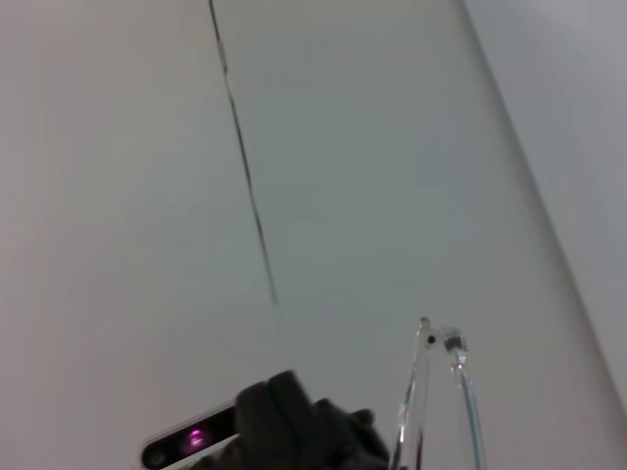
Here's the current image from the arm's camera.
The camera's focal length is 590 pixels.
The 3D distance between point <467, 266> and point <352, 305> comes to 0.15 m.
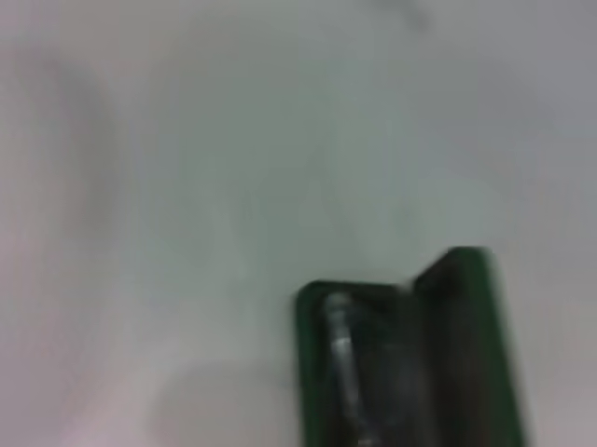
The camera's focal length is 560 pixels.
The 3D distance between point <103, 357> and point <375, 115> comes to 0.21 m.
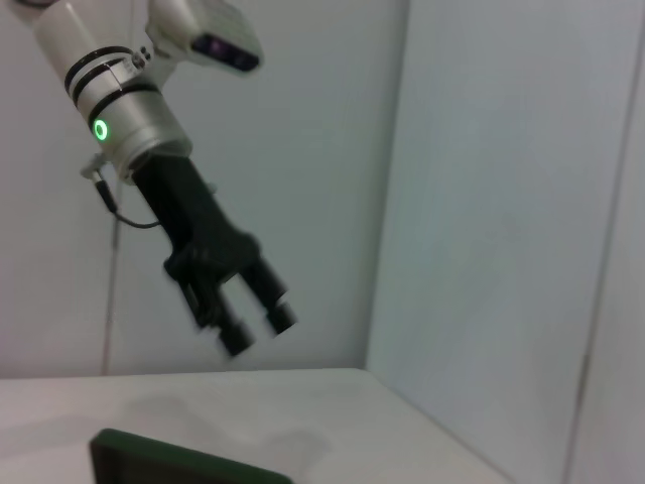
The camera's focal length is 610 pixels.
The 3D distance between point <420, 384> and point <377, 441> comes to 0.13 m.
